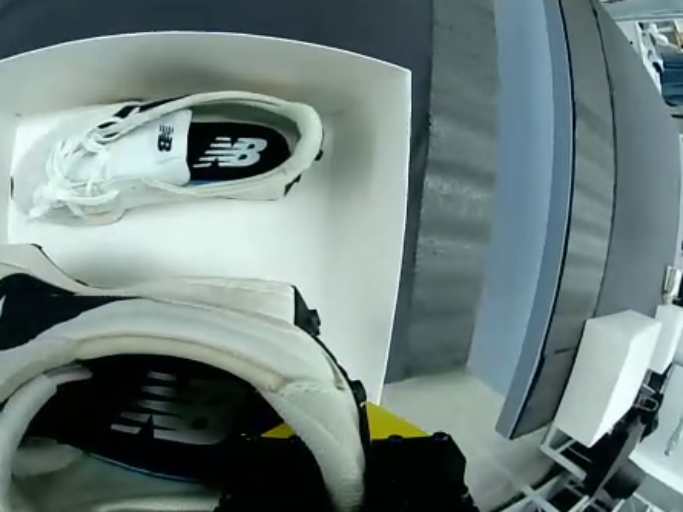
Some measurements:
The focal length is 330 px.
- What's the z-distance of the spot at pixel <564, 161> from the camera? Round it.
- about 52 cm
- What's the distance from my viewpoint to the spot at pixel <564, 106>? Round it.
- about 50 cm
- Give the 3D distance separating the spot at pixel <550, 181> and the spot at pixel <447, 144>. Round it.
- about 34 cm
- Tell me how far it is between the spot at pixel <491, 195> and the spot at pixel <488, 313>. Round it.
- about 22 cm
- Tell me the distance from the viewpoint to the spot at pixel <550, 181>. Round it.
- about 55 cm
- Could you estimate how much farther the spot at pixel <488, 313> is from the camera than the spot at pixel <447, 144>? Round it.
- about 14 cm
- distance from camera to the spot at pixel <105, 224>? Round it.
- about 25 cm
